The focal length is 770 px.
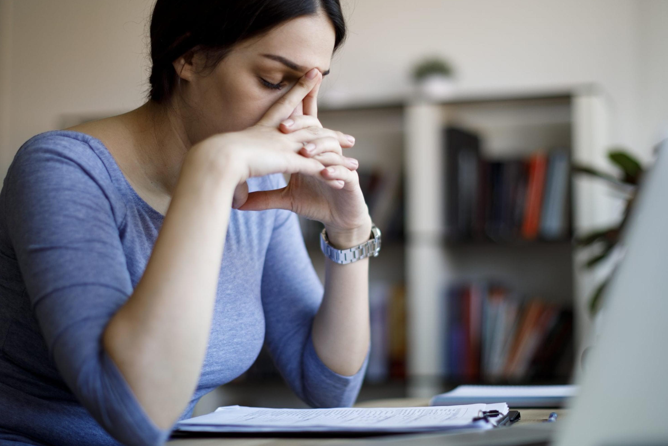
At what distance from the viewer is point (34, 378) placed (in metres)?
0.98

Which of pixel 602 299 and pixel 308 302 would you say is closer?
pixel 308 302

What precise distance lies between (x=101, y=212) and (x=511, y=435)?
53cm

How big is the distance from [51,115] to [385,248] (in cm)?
170

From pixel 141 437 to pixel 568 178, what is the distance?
2.10 meters

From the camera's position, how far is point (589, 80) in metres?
2.80

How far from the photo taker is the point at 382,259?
3.01 meters

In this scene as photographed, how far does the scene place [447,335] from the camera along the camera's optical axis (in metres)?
2.65

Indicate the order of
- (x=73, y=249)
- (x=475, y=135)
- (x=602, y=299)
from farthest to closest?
(x=475, y=135) > (x=602, y=299) > (x=73, y=249)

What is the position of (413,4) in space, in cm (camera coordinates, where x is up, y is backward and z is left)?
(87, -305, -32)

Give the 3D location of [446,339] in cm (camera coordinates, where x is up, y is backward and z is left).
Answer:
(-40, -265, -39)

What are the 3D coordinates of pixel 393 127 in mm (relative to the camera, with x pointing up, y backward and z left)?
(382, -3058, -236)

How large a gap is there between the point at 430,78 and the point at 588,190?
704 mm

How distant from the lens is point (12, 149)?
11.7ft

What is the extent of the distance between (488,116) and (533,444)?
237cm

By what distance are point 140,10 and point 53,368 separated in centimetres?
275

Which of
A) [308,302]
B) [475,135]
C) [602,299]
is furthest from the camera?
[475,135]

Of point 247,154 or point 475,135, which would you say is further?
point 475,135

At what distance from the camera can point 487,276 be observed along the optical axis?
286 cm

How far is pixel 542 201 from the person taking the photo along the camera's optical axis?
2.59m

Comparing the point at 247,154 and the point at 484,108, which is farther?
the point at 484,108

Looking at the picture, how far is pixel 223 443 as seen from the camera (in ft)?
2.49

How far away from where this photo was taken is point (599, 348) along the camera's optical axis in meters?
0.45
